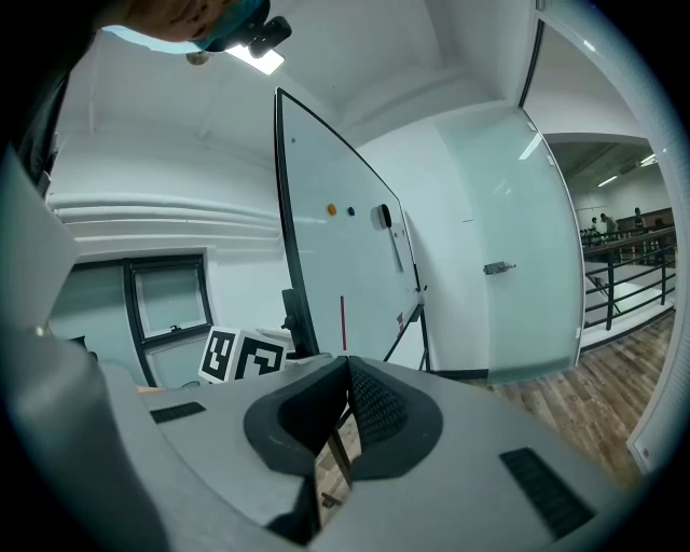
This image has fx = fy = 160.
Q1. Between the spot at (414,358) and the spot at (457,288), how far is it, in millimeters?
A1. 780

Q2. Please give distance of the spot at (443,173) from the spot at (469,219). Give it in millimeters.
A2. 449

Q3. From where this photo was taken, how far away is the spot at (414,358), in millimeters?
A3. 1416

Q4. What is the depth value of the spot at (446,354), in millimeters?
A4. 1245

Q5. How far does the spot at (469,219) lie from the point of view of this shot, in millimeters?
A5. 1059

